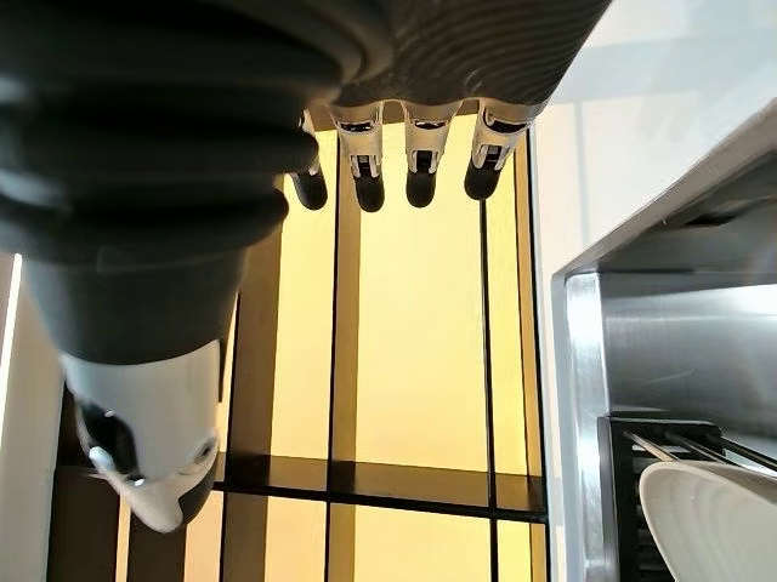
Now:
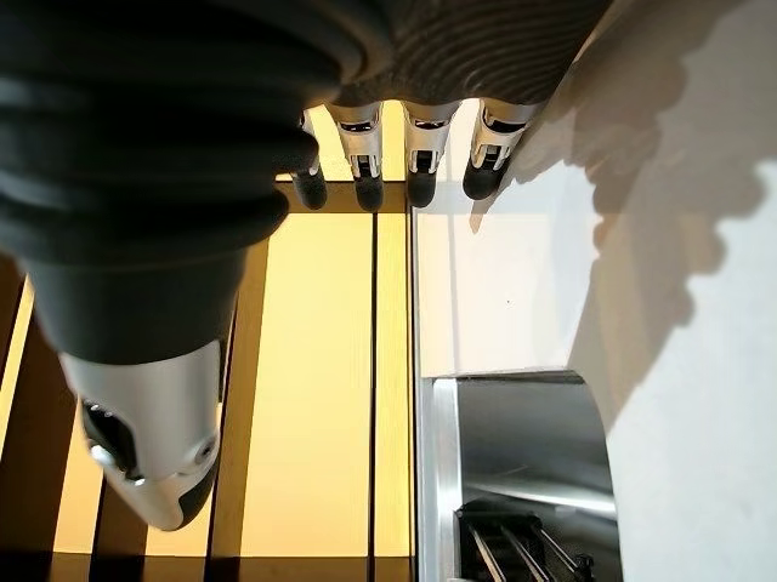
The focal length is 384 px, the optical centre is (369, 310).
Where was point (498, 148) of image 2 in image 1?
on the gripper
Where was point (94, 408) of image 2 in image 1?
on the gripper
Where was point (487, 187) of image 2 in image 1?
on the gripper
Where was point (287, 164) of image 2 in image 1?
on the gripper
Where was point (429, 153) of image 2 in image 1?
on the gripper
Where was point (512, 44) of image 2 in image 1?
on the gripper
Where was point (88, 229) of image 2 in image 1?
on the gripper
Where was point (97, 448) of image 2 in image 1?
on the gripper
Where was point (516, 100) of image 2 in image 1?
on the gripper
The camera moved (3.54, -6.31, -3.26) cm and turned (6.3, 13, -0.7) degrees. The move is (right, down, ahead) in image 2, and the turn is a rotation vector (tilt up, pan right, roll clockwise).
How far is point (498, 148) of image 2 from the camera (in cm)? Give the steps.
Match in image 1: it moves with the camera, so can't triangulate
Depth ≈ 12.3 cm
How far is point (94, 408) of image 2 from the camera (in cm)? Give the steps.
Match in image 1: it moves with the camera, so can't triangulate
Depth ≈ 6.6 cm
